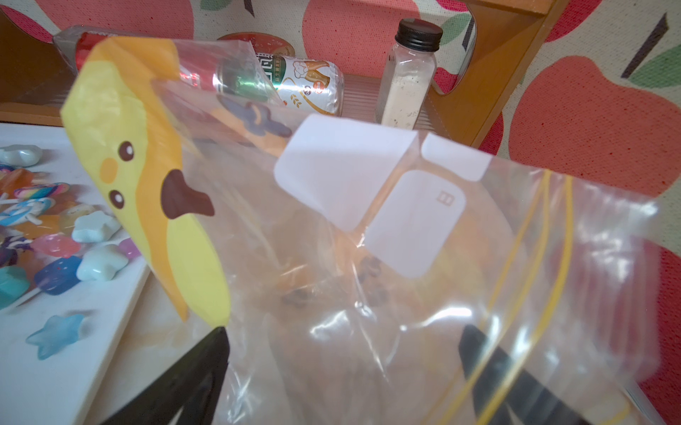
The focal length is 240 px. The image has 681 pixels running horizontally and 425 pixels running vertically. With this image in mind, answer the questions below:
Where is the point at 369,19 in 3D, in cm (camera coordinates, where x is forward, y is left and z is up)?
(37.1, -4.2, 27.1)

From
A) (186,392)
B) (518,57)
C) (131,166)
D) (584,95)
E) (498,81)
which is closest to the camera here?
(186,392)

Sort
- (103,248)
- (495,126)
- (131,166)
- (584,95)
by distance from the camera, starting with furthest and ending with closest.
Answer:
(495,126) → (584,95) → (103,248) → (131,166)

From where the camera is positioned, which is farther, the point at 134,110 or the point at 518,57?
the point at 518,57

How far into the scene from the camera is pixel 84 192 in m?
0.19

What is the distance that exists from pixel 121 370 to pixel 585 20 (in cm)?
50.2

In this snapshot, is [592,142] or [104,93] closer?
[104,93]

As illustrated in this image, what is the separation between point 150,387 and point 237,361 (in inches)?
2.97

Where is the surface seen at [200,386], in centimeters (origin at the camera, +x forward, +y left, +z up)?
(8.0, 4.8, -5.7)

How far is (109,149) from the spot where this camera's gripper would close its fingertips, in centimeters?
13.2

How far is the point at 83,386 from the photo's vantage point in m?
0.12

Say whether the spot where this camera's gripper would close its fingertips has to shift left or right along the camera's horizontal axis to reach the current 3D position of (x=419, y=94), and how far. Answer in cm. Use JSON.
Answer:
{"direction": "right", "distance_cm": 8.1}

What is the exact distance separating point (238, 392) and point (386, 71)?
0.924ft

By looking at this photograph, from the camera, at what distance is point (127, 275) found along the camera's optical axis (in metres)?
0.16

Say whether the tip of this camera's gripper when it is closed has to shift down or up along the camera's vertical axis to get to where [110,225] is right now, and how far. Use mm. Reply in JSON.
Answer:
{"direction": "up", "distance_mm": 37}

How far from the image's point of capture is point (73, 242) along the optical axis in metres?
0.16

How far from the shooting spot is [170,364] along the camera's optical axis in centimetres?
13.4

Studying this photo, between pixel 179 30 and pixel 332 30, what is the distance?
0.753ft

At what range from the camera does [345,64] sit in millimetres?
410

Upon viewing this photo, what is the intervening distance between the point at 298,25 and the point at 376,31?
0.12 m

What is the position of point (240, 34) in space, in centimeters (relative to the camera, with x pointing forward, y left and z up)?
(36.0, 15.3, 24.2)

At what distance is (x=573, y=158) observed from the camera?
275 millimetres

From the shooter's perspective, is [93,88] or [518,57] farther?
[518,57]

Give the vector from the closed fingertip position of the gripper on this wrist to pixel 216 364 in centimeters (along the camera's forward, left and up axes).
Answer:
(-0.6, 4.7, -0.5)

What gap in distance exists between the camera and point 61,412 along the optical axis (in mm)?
116

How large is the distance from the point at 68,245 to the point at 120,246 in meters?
0.03

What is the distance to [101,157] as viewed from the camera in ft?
0.36
